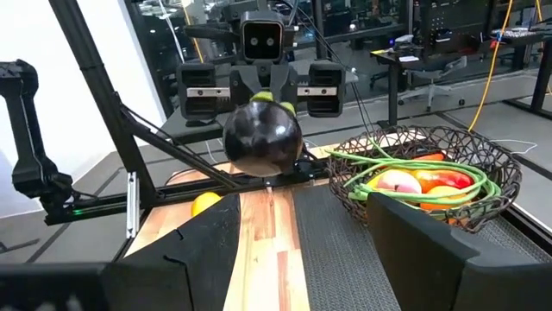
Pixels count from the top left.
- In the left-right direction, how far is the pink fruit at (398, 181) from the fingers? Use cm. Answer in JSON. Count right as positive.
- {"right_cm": 19.7}
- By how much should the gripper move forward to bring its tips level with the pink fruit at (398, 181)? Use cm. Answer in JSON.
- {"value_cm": 35.4}
